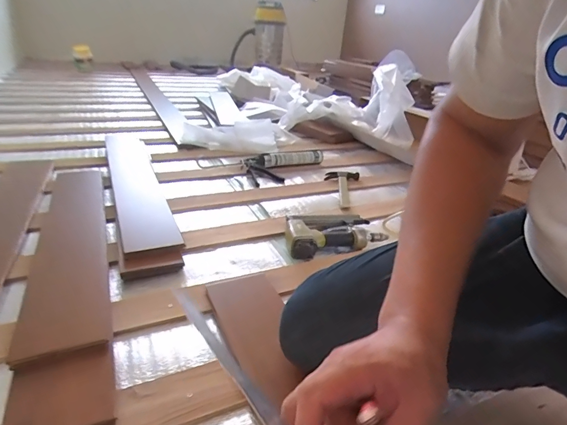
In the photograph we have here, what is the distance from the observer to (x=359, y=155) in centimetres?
165.9

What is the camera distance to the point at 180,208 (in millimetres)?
1052

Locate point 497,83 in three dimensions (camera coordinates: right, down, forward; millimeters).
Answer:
(183, -110, 315)

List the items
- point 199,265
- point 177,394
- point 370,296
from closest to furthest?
point 370,296 < point 177,394 < point 199,265

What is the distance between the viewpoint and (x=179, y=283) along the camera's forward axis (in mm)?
748

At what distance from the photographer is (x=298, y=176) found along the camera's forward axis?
54.77 inches

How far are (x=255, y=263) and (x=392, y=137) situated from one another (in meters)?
1.159

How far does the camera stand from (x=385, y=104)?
1751 mm

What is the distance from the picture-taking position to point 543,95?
0.259m

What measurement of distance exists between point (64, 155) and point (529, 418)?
1577 millimetres

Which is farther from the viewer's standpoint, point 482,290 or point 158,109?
point 158,109

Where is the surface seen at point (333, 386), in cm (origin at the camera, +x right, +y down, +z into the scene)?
(3.3, 11.4, 24.2)

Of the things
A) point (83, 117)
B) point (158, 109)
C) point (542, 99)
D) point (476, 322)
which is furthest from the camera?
point (158, 109)

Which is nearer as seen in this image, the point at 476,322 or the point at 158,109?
the point at 476,322

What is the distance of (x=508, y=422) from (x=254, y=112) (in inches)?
79.81

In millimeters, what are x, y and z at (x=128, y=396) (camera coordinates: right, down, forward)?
(-217, 258, 517)

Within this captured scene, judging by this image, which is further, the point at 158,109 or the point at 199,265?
the point at 158,109

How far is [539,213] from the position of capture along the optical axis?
1.074 feet

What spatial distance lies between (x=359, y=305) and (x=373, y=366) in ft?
0.712

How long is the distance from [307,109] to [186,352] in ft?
5.458

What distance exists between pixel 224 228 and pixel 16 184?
77.2 centimetres

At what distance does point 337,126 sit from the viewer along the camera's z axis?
187.9 centimetres

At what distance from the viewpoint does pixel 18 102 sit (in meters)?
2.224
